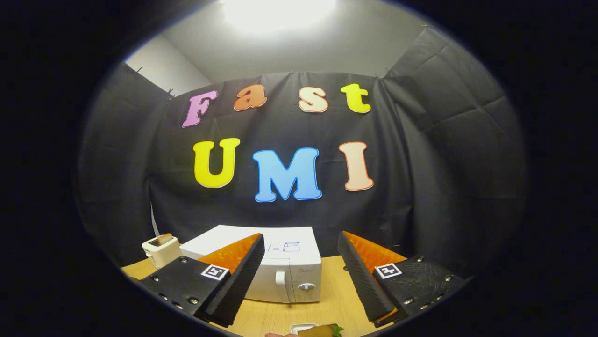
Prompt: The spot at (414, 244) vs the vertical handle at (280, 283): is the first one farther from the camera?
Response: yes

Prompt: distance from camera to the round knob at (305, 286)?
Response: 27 centimeters

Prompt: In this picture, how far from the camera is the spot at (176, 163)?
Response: 75 centimeters

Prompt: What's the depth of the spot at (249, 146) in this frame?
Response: 80 centimeters

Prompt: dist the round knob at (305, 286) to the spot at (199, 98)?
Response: 137 centimeters

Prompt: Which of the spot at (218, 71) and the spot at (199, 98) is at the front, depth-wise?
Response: the spot at (199, 98)

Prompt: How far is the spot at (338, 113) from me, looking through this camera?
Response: 84 centimeters

